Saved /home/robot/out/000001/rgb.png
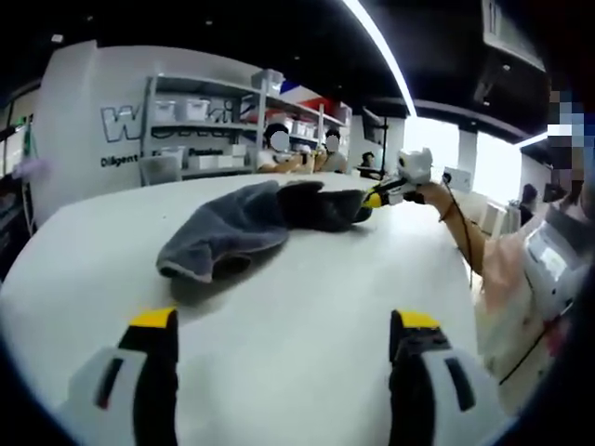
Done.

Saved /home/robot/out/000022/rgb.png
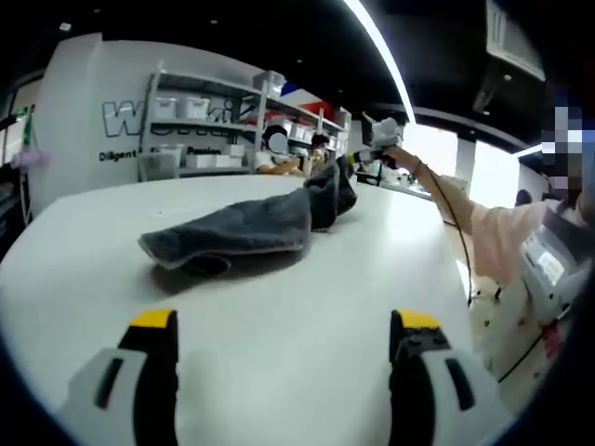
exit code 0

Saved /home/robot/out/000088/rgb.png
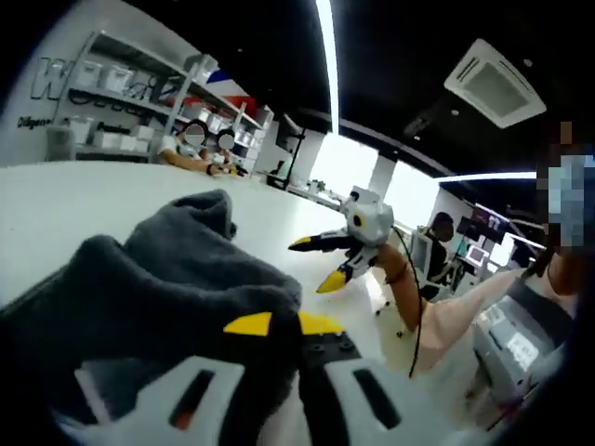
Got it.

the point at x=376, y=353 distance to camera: 7.7 inches
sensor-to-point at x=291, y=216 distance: 32.7 inches
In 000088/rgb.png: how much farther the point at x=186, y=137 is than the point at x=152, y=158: 8.1 inches
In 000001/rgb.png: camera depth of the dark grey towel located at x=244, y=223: 12.1 inches
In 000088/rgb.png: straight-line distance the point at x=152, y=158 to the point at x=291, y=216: 46.7 inches
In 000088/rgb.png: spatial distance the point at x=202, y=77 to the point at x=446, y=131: 187.6 inches
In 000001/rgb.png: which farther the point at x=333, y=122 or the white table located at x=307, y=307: the point at x=333, y=122
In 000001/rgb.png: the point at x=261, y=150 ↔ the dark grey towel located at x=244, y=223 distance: 58.8 inches
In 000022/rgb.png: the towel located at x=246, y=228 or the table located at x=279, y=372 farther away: the towel
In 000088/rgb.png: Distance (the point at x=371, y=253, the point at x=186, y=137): 64.4 inches
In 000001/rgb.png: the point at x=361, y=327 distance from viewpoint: 6.4 inches
